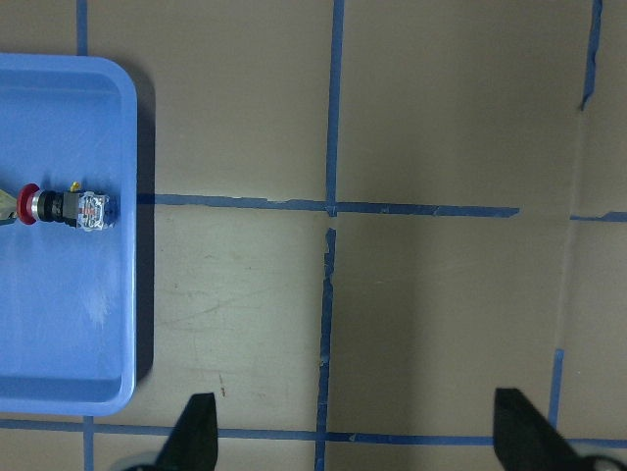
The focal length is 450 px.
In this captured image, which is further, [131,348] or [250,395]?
[250,395]

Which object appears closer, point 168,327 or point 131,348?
point 131,348

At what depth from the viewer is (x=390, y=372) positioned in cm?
46.3

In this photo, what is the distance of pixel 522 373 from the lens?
0.465 meters

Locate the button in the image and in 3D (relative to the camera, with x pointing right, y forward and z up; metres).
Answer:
(64, 206), at (-0.228, 0.410, 0.028)

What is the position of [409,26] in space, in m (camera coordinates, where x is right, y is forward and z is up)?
(0.087, 0.424, 0.196)

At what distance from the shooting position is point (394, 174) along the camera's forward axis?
440 millimetres

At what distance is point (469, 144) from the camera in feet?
1.435

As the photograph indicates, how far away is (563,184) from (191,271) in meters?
0.374

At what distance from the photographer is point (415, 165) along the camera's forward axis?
0.439m

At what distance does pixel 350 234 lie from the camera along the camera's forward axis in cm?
44.6

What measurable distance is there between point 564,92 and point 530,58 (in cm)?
4.7

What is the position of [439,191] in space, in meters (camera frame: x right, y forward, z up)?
(0.120, 0.442, 0.044)

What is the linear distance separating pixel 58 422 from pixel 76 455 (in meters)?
0.040

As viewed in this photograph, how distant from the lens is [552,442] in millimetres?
112

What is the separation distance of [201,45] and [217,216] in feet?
0.524

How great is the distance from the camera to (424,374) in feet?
1.523
